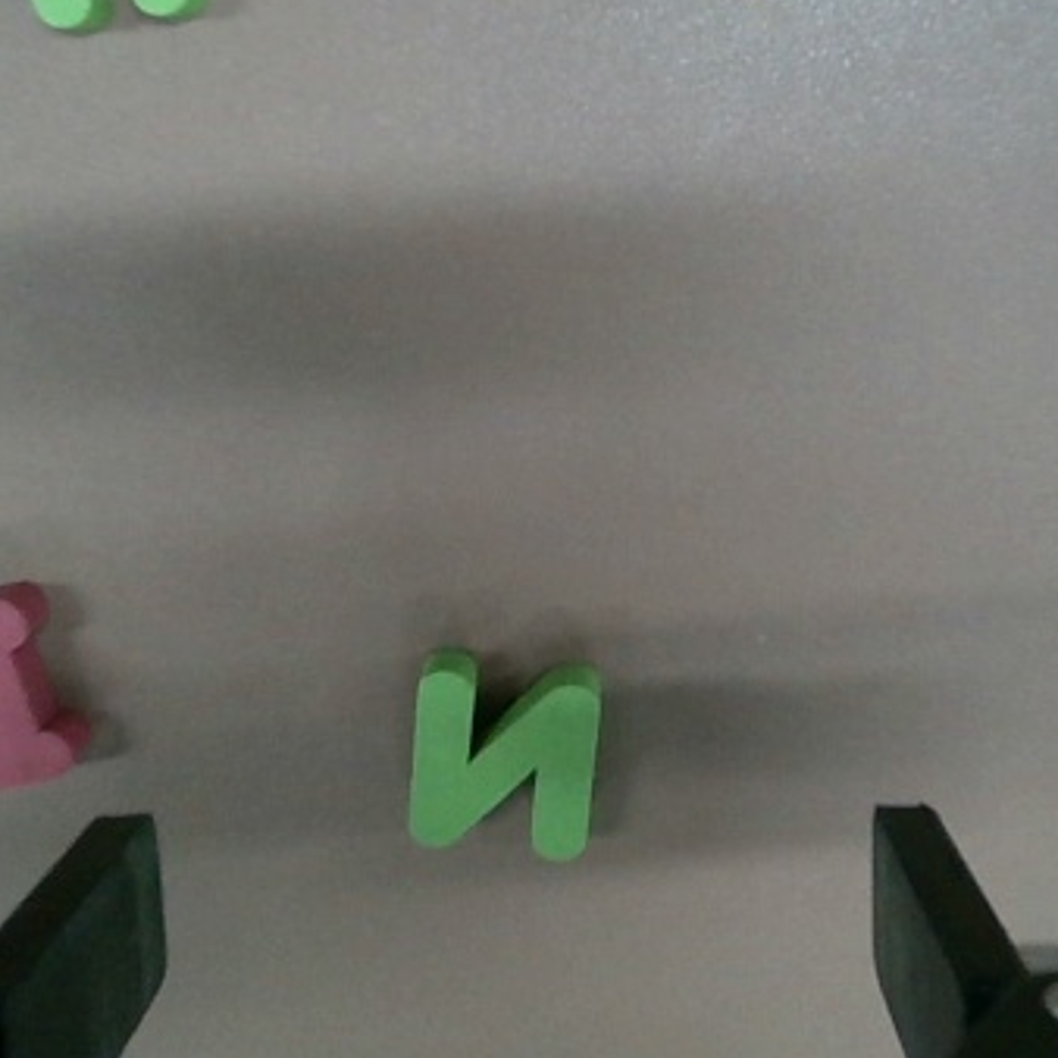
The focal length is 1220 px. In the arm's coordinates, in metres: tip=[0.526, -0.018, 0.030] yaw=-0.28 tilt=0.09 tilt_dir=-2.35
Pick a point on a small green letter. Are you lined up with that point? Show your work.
Small green letter: at (546, 737)
Going straight down, the gripper lands at: (536, 726)
Error right in the picture ≈ 0.002 m
Error up in the picture ≈ -0.003 m
Picture right, in the arm's axes = (cos(yaw), sin(yaw)) = (cos(-0.28), sin(-0.28)) = (0.961, -0.276)
Picture up, in the arm's axes = (-sin(yaw), cos(yaw)) = (0.276, 0.961)
Move = error right × picture right + error up × picture up = 0.002 × (0.961, -0.276) + (-0.003) × (0.276, 0.961) = (0.001, -0.003) m
Target = tip + move = (0.526, -0.018) + (0.001, -0.003) = (0.527, -0.021) m
Length of the move = √(0.001² + (-0.003)²) = 0.003 m
Lined up (within 0.02 m)? 0.003 < 0.02, so yes
